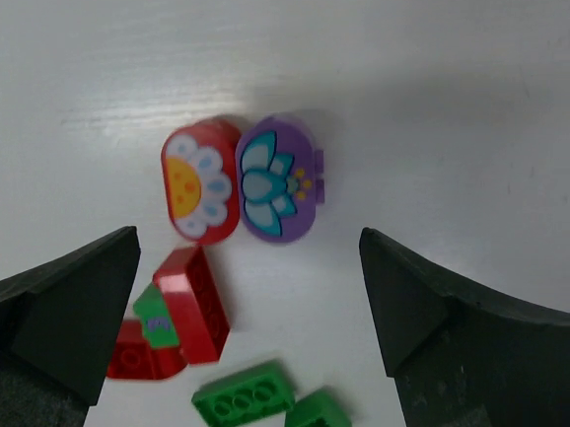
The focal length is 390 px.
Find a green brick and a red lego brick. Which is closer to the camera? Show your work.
Green brick: at (257, 392), depth ≈ 25.2 cm
Red lego brick: at (185, 283), depth ≈ 21.2 cm
Compare the depths: 21.2 < 25.2
Closer: red lego brick
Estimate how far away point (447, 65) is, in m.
0.191
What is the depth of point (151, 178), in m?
0.232
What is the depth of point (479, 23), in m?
0.184
